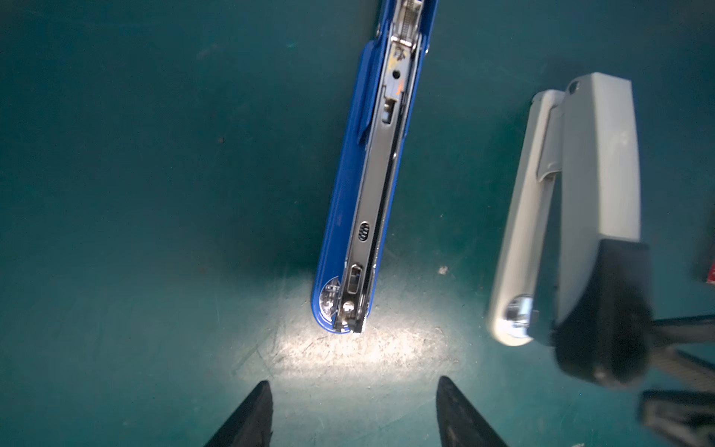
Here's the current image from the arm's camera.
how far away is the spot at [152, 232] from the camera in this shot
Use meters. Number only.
0.137
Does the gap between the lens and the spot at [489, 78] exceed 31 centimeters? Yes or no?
No
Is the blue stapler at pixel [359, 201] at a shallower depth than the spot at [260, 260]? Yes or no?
Yes
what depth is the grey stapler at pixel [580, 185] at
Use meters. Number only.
0.130
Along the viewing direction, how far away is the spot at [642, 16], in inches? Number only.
6.3
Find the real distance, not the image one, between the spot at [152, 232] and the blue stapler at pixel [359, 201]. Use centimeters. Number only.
11.5
